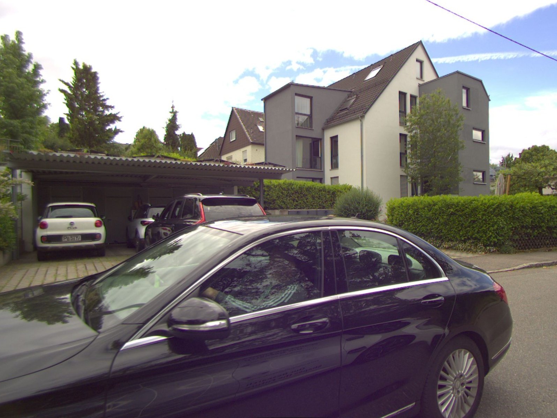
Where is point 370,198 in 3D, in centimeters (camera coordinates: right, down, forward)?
(471, -50, 1737)

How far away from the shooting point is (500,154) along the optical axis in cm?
7363

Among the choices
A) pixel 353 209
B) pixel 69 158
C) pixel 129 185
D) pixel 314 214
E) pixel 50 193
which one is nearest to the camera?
pixel 69 158

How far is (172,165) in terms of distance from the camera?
12992mm

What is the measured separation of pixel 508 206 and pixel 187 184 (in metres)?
14.2

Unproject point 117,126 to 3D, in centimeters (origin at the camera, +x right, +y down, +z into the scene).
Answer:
(-1367, -670, 2978)

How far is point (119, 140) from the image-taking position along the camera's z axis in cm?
2919

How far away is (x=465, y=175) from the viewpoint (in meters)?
23.3

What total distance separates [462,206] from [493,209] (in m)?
0.96

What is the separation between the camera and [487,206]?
1116cm

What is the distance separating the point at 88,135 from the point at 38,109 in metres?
16.6

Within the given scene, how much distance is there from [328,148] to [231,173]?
12.6 m

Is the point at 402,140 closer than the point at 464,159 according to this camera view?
No

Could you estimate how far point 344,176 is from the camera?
23.7 meters

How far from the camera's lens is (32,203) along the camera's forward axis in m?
13.7

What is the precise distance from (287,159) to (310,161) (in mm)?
1869

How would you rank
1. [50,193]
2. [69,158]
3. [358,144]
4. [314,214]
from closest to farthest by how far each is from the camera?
1. [69,158]
2. [50,193]
3. [314,214]
4. [358,144]

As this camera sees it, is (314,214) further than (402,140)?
No

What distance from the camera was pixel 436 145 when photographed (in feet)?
66.2

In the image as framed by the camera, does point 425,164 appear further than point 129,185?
Yes

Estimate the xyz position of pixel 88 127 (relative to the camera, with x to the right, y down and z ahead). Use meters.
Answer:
(-14.93, -6.15, 27.79)

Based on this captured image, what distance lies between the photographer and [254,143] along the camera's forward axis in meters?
37.3

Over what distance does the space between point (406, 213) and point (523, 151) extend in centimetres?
7490
